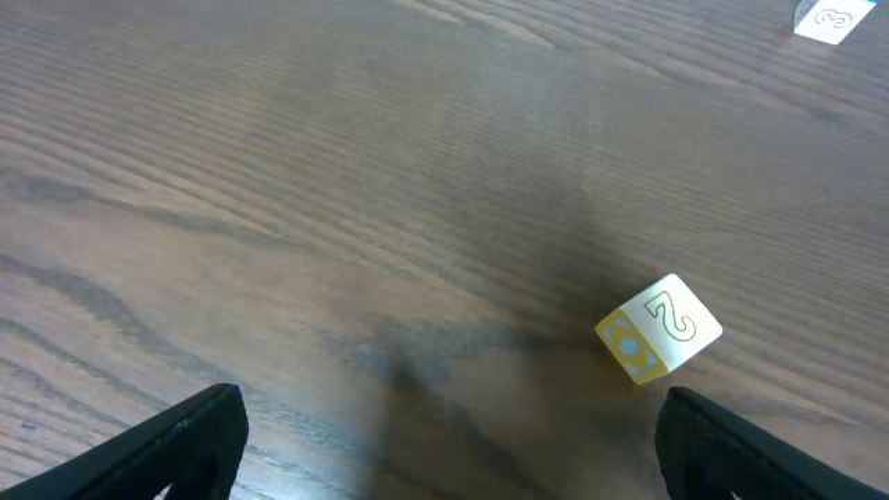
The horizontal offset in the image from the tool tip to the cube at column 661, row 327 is 8.2 centimeters right.
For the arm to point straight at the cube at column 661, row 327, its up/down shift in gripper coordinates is 2.9 centimeters down.
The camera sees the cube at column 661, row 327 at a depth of 17.1 centimeters.
